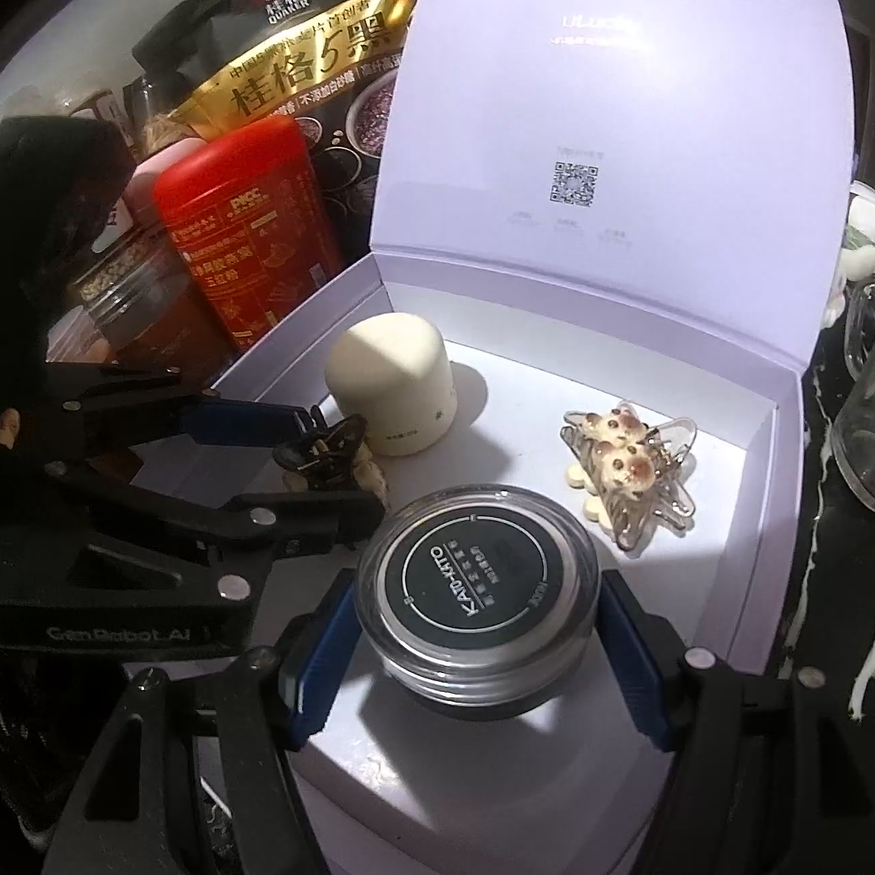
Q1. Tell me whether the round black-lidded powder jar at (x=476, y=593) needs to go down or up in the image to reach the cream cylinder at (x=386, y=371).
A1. up

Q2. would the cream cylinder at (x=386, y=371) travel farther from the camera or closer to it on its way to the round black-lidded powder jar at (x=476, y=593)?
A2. closer

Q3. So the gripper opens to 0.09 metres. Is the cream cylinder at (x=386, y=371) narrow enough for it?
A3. yes

